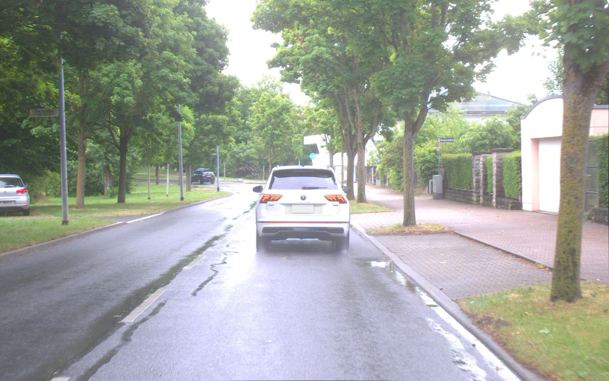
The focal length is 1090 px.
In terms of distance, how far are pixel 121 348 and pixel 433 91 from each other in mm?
17369

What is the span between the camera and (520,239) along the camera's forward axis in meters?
21.8

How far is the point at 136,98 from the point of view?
37906 millimetres

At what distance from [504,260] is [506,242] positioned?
10.8 ft

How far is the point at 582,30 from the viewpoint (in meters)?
10.7

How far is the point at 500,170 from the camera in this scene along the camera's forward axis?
40.6 metres

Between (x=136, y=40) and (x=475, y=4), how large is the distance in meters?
7.47

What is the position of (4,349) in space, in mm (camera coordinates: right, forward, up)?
(-2535, 9247, -1377)

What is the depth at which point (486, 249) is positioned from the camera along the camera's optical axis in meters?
20.2

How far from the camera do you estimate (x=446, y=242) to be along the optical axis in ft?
74.0

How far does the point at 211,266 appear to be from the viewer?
57.3ft

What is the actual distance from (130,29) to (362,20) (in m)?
6.06

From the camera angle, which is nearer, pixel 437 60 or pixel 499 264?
pixel 499 264

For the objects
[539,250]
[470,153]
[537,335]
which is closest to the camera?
[537,335]

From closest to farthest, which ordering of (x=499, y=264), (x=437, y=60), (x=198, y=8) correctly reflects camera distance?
(x=499, y=264)
(x=437, y=60)
(x=198, y=8)

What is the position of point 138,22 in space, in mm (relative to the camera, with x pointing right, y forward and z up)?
(-3466, 23024, 3451)

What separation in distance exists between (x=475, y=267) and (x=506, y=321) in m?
6.37

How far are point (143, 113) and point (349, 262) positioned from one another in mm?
28668

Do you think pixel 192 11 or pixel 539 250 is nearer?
pixel 539 250

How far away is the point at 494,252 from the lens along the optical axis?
19.4 m

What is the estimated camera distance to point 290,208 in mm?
19912

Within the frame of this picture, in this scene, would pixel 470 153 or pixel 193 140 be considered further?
pixel 193 140

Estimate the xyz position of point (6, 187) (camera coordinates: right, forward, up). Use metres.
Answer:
(-10.32, 37.83, -0.02)
